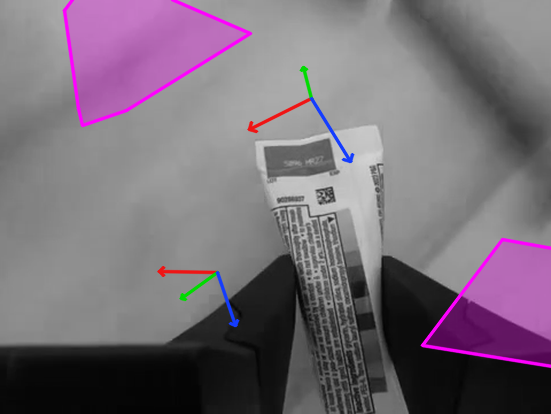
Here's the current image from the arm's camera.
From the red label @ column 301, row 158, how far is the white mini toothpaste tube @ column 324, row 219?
I'd say 1.7 cm.

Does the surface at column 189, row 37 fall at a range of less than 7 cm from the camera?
no

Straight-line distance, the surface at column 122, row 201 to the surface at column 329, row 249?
Roughly 7.8 cm in a straight line.

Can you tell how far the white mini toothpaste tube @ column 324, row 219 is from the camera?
Estimated at 9.5 cm.

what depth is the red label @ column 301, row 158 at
The depth is 9.8 cm.

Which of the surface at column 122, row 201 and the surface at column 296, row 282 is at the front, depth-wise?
That would be the surface at column 296, row 282.

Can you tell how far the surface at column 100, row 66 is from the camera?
The depth is 14.5 cm.

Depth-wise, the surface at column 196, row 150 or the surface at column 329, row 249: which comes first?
The closer one is the surface at column 329, row 249.

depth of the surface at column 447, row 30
Maybe 15.6 cm.

